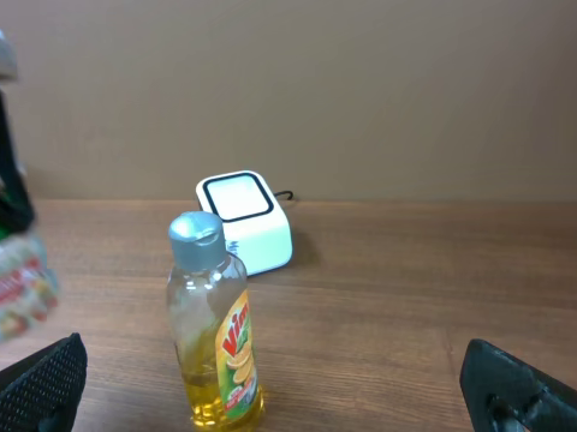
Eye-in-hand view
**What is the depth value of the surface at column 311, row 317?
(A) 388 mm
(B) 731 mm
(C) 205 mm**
A

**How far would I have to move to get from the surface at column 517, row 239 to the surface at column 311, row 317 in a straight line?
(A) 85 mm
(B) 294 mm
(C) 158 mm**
B

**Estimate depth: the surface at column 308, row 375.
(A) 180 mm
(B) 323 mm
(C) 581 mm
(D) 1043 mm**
B

